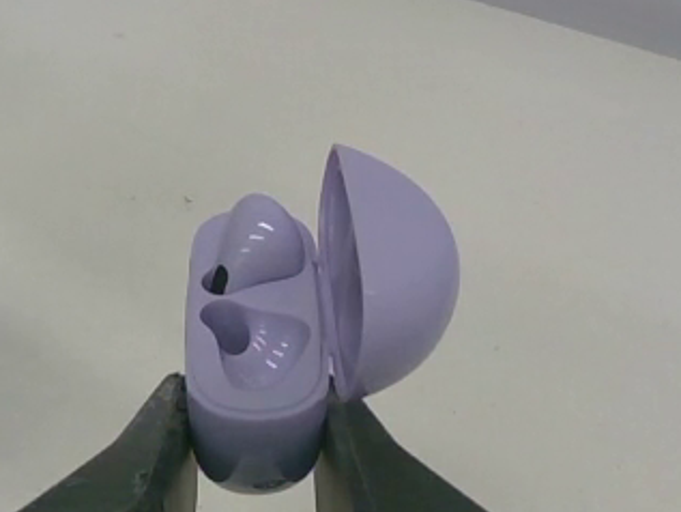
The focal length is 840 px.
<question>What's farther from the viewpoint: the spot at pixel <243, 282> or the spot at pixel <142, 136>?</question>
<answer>the spot at pixel <142, 136></answer>
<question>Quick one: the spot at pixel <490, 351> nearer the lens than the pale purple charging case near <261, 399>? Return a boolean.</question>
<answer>false</answer>
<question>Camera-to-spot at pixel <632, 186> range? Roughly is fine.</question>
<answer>46 centimeters</answer>
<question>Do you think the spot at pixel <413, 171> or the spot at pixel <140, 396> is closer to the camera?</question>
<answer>the spot at pixel <140, 396></answer>
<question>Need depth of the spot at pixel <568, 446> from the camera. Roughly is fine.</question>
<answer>33 centimeters</answer>
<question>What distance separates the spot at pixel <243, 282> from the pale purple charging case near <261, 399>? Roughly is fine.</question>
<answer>2 centimeters</answer>
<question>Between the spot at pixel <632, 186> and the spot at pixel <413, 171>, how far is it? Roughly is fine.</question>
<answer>12 centimeters</answer>
